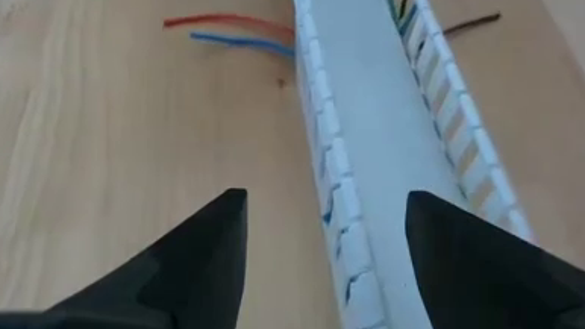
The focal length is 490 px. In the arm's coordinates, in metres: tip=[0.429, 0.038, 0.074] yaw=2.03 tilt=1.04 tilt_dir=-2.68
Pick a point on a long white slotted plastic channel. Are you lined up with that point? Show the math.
Long white slotted plastic channel: pixel (387, 144)
Spot straight below the gripper: (319, 317)
Offset right in the image ≈ 0.022 m
Offset up in the image ≈ 0.045 m
Image right, in the arm's axes = (cos(yaw), sin(yaw)) = (cos(2.03), sin(2.03)) = (-0.443, 0.896)
Image up, in the arm's axes = (-sin(yaw), cos(yaw)) = (-0.896, -0.443)
Move = offset right × image right + offset up × image up = 0.022 × (-0.443, 0.896) + 0.045 × (-0.896, -0.443) = (-0.050, 0.000) m
New position = tip + move = (0.429, 0.038) + (-0.050, 0.000) = (0.379, 0.038) m
Distance to move = √((-0.050)² + 0.000²) = 0.050 m
Lined up (within 0.02 m)? 0.050 ≥ 0.02, so no
